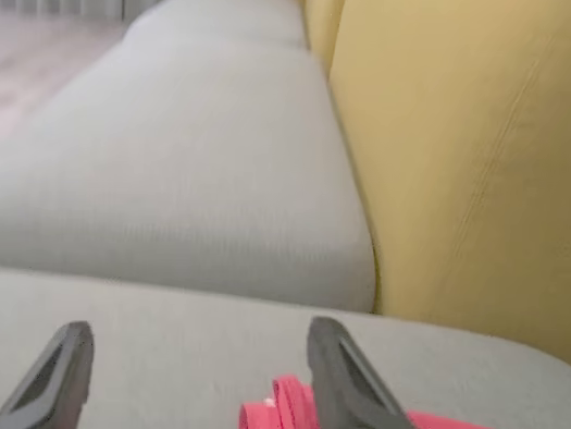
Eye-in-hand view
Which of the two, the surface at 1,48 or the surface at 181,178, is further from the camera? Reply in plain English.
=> Farther: the surface at 1,48
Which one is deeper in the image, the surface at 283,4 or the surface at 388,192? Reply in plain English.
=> It's the surface at 283,4.
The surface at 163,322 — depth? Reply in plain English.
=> The surface at 163,322 sits about 415 millimetres away.
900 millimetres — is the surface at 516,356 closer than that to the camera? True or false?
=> true
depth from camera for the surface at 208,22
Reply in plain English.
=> 1804 millimetres.
